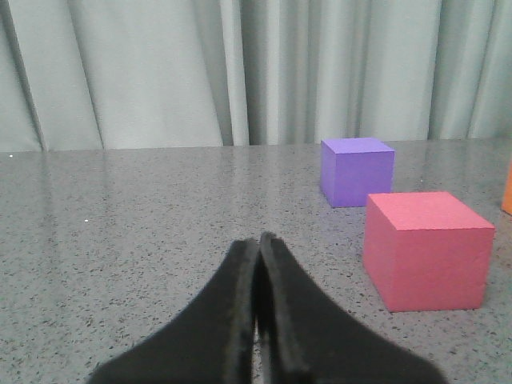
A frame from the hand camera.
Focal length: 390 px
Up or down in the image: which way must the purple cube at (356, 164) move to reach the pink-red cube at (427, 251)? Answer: Down.
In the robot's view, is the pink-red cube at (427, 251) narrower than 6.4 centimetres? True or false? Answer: False.
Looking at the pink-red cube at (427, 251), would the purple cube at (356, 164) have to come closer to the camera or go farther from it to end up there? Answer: Closer.
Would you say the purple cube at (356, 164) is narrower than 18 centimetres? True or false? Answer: True.
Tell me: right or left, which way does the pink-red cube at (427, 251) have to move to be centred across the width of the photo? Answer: Left.
